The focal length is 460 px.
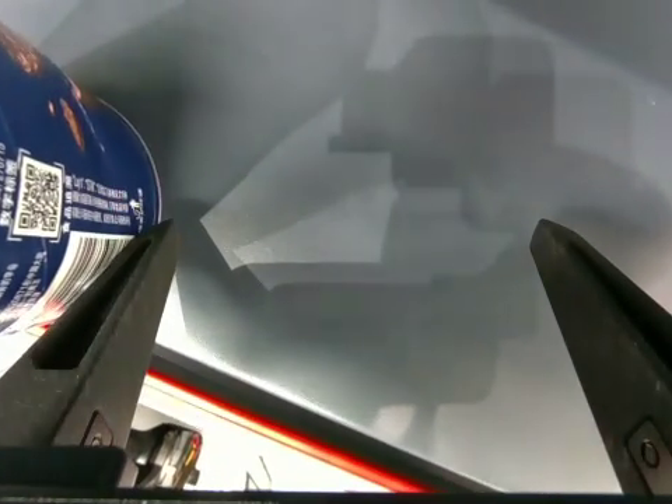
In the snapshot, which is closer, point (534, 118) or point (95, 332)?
point (95, 332)

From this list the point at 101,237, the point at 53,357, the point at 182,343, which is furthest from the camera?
the point at 182,343

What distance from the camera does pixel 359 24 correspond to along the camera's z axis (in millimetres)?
149

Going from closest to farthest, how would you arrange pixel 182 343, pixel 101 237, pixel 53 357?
1. pixel 53 357
2. pixel 101 237
3. pixel 182 343

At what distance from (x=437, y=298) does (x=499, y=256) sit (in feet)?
0.080

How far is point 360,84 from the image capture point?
0.148m

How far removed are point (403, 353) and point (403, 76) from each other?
0.088m

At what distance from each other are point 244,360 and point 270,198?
5.1 cm

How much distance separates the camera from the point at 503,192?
0.151 metres

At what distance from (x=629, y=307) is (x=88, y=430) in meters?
0.102

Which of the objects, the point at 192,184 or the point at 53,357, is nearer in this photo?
the point at 53,357

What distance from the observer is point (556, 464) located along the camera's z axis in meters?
0.148

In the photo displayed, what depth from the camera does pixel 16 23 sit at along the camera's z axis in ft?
0.460

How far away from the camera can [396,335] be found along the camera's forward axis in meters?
0.145

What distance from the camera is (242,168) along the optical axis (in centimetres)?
14.3

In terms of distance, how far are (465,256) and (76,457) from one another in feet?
0.391

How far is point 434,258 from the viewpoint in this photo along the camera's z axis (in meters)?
0.148

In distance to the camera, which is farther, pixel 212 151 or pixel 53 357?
pixel 212 151

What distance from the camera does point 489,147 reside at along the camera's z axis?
0.496 ft

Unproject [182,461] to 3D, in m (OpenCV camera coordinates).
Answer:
(-0.048, 0.066, 0.143)

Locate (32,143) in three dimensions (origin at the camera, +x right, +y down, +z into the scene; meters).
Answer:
(-0.049, -0.018, 0.074)

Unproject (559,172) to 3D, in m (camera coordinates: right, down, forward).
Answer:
(0.073, -0.026, 0.153)

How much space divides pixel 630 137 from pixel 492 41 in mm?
56
